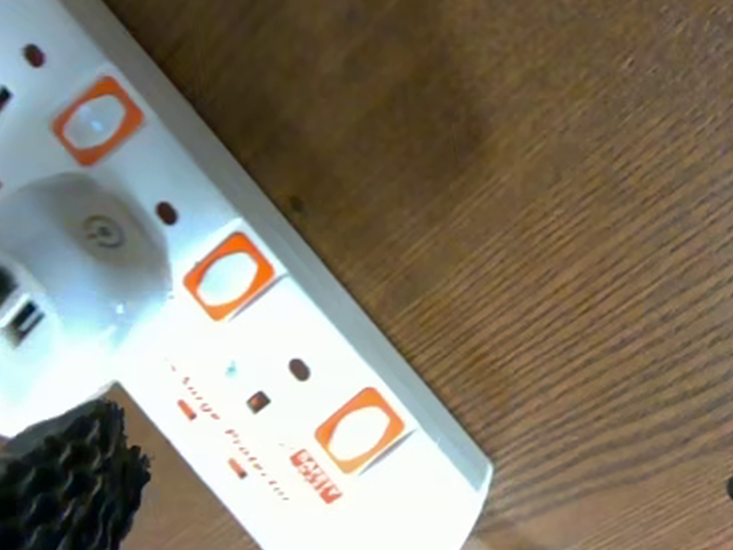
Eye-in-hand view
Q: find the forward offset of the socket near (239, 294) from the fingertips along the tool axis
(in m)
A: 0.082m
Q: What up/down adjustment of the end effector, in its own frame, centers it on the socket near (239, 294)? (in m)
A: down: 0.028m
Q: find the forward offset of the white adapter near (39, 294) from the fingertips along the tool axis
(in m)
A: 0.057m
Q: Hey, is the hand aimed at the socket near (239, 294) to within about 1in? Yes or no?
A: no
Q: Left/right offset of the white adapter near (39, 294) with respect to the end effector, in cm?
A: left: 9.5cm
